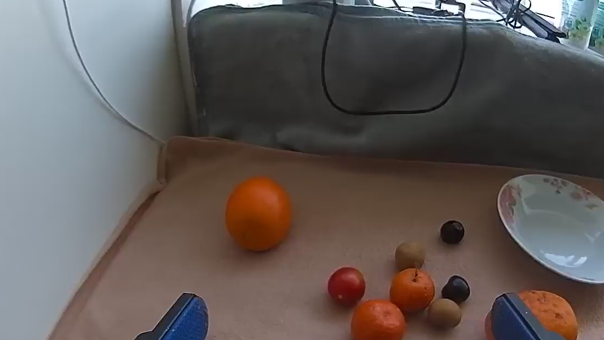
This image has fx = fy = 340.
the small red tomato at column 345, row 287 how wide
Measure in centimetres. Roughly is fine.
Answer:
3 centimetres
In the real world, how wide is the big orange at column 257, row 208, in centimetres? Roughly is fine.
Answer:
6 centimetres
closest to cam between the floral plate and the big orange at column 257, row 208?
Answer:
the big orange
